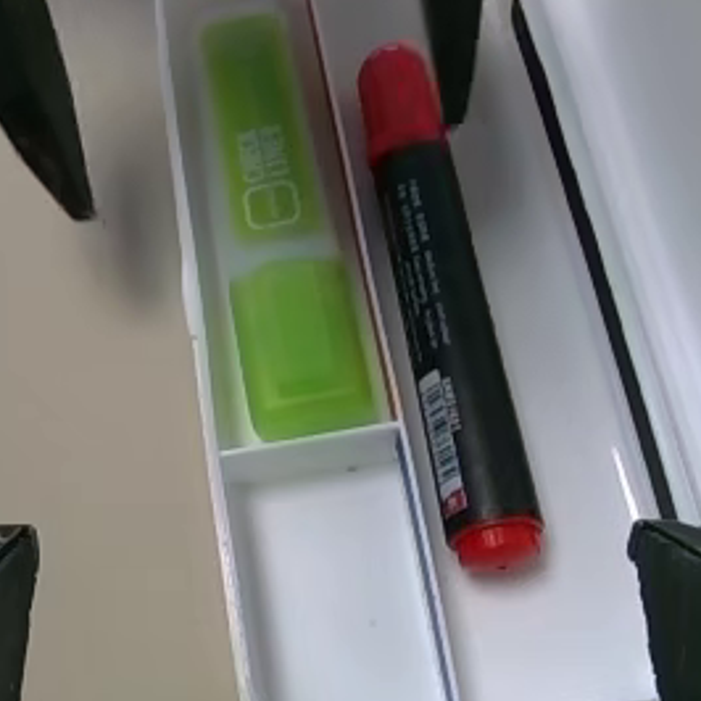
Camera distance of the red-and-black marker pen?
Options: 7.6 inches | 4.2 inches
7.6 inches
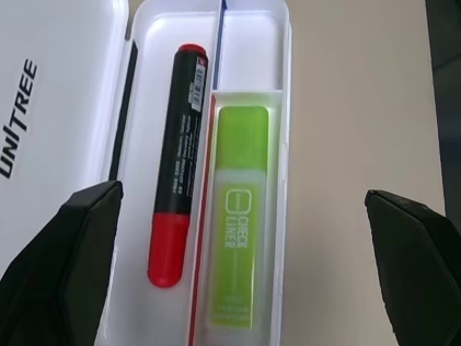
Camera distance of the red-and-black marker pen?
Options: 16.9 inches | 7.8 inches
7.8 inches
